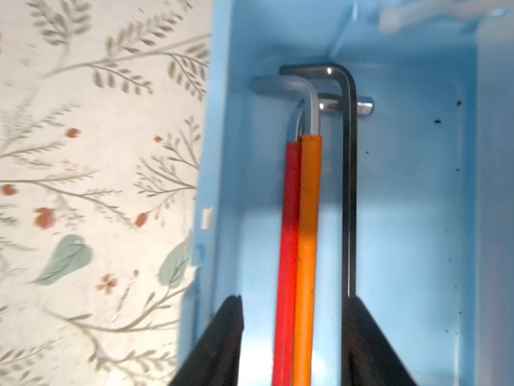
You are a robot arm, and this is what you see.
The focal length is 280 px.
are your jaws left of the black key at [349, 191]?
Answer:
yes
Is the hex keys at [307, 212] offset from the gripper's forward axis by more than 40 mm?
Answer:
no
